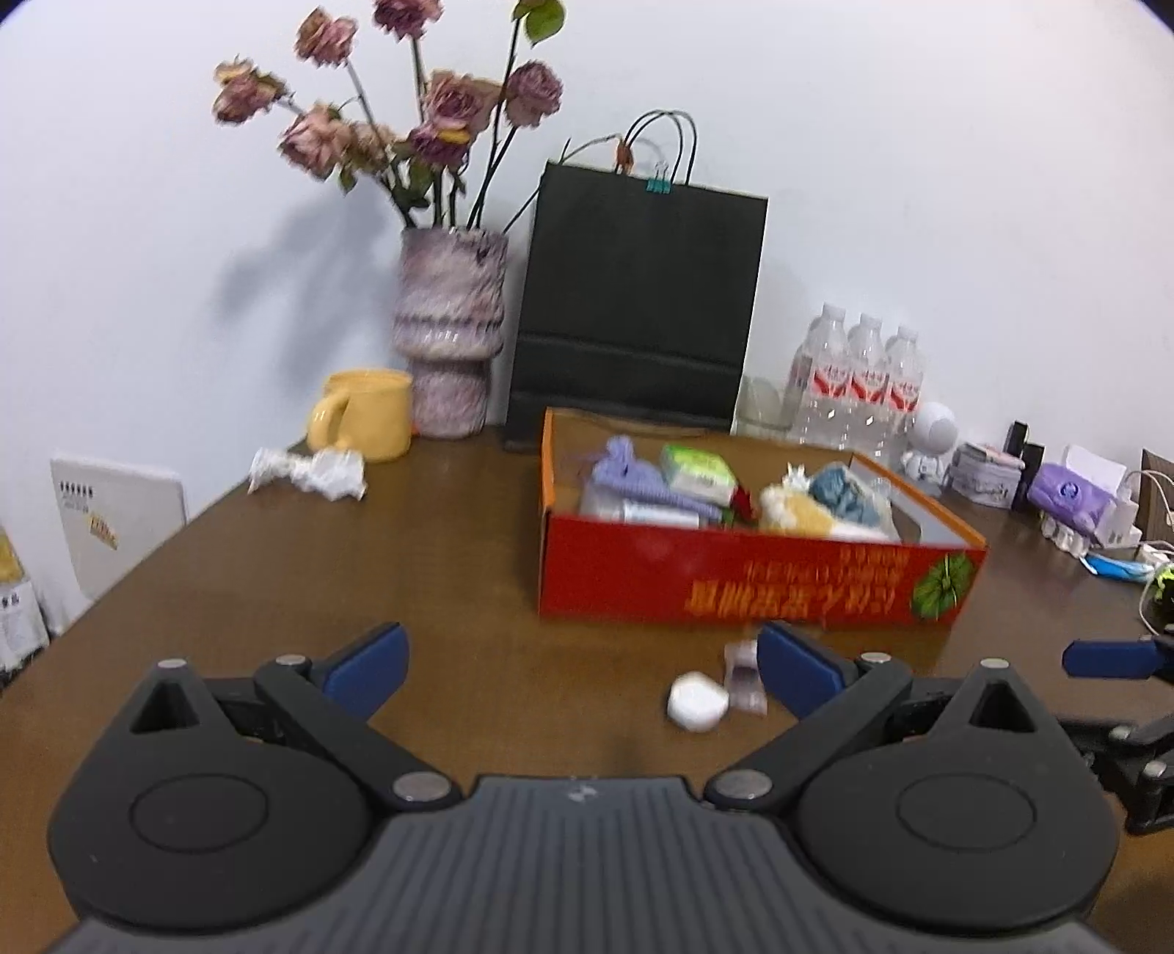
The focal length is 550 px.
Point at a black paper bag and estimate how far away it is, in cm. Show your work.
Location: (637, 299)
Endpoints: (522, 303), (747, 336)
Span in pixels = √((747 - 522)² + (336 - 303)²) = 227 px
Real span ≈ 24.7 cm
Distance from the camera = focal length · real span / span in pixels = 550 · 24.7 / 227 = 59.8 cm
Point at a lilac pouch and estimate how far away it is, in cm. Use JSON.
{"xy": [1057, 488], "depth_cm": 56.3}
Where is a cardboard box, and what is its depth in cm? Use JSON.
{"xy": [601, 571], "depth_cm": 30.4}
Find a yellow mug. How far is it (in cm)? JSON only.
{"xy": [365, 412], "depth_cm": 49.7}
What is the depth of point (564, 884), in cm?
4.4
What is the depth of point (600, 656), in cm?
29.3
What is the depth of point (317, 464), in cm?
44.4
